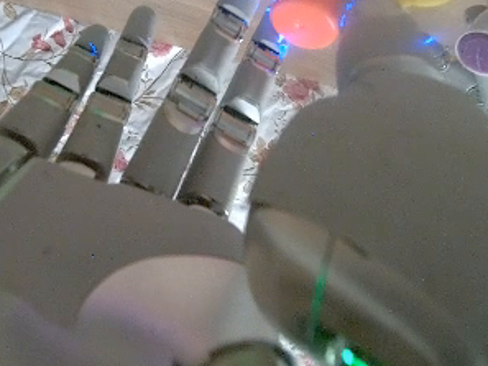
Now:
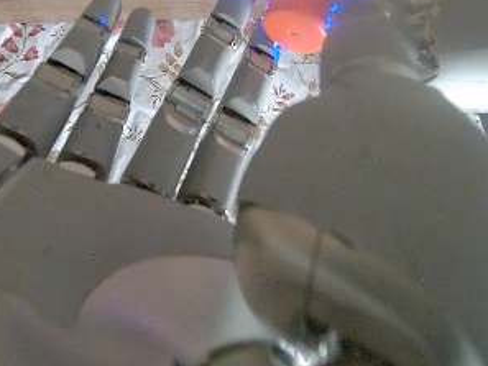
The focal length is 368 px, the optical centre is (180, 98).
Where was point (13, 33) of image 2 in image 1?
[65, 28]
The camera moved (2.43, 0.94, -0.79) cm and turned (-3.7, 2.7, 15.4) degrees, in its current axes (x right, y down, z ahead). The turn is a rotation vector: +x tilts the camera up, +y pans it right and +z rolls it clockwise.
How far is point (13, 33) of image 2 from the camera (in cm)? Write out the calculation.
Match in image 1: (65, 28)
Lens distortion: small, but non-square pixels can throw off triangulation
Depth by eye ≈ 55.5 cm
